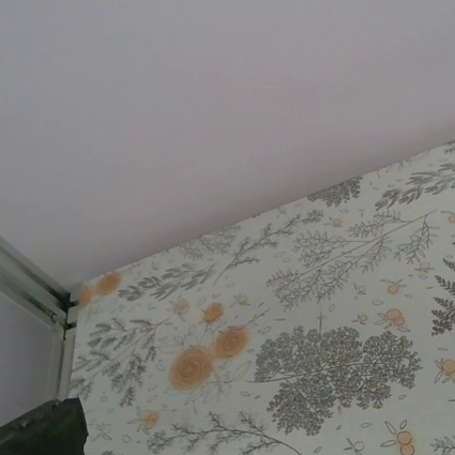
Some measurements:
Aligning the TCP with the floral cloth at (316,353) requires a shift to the right.
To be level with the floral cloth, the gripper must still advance twenty-three centimetres.
